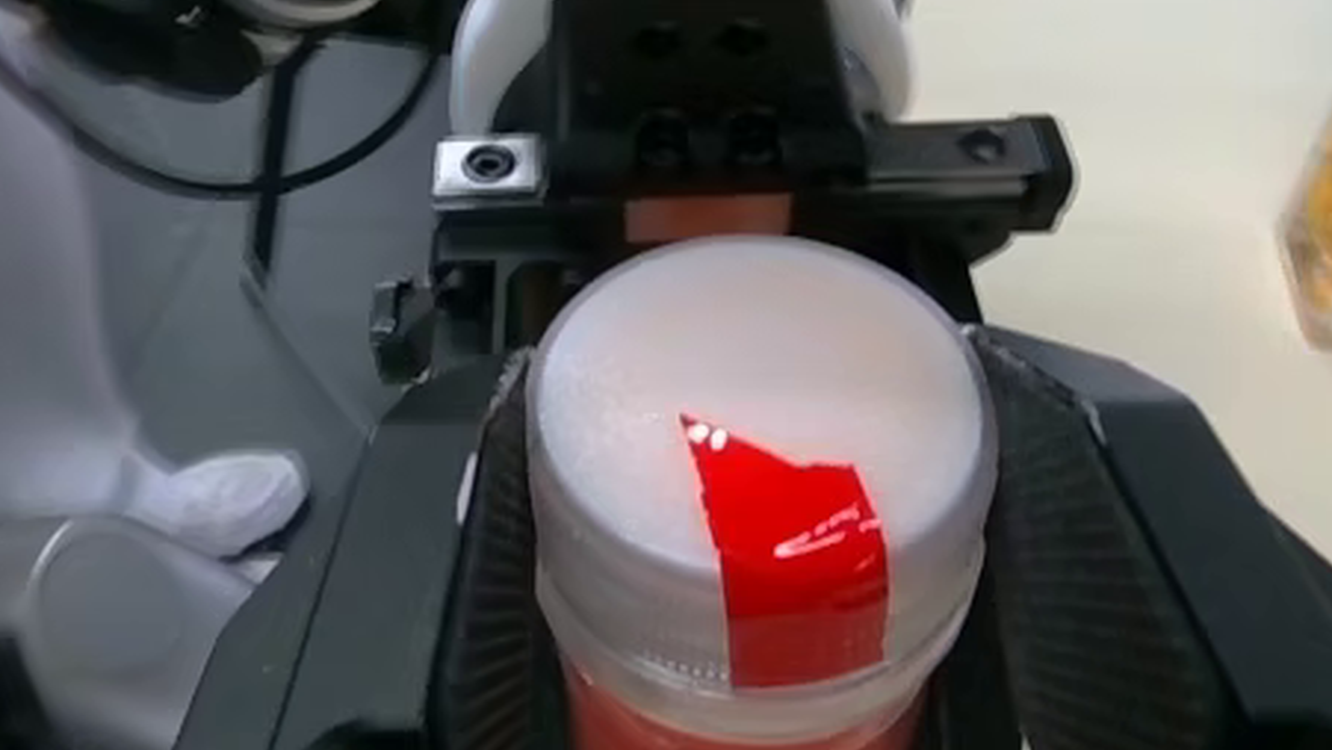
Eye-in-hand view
Teleop here, how wide is the white cap @ (790, 349) so I can set the jaws, in inches?
It's about 1.3 inches across.
What is the distance between the juice bottle @ (763, 441) and the white cap @ (790, 349), measured point to point, in inches?
My estimate is 0.4 inches.
